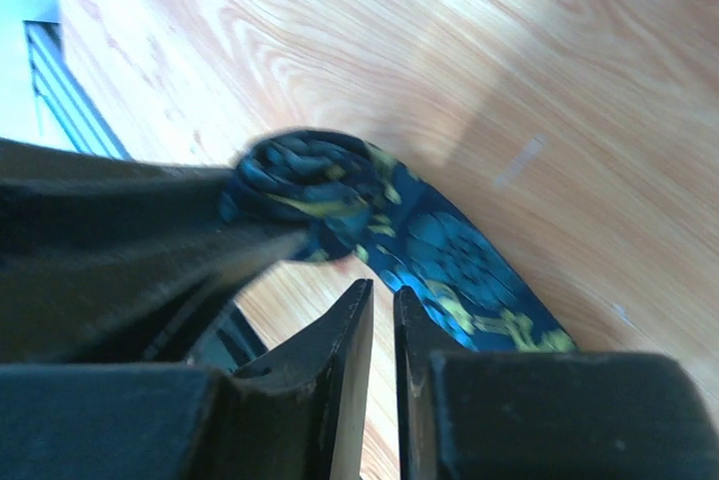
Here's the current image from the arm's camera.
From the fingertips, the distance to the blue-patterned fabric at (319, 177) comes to 4.4 cm.
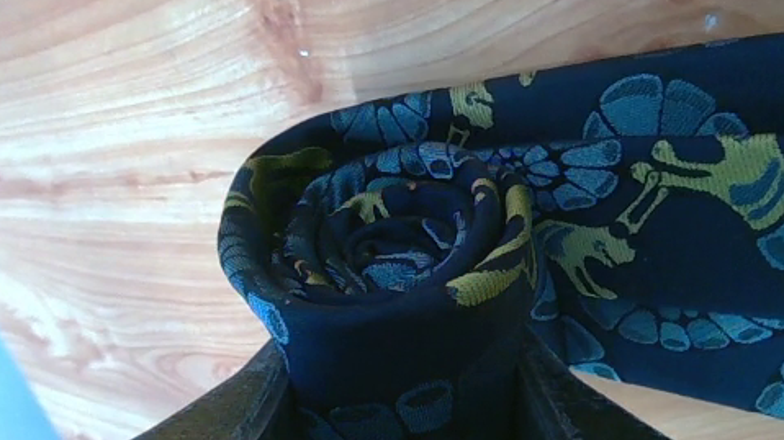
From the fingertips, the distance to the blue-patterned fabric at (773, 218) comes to 7.3 cm.
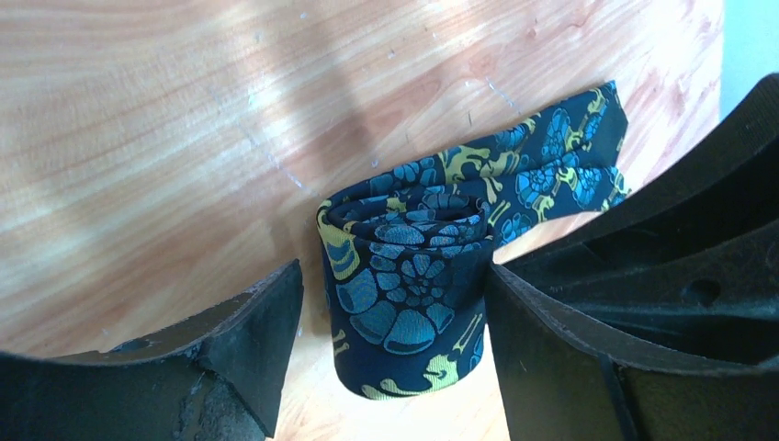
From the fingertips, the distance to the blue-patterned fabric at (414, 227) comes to 2.6 cm.
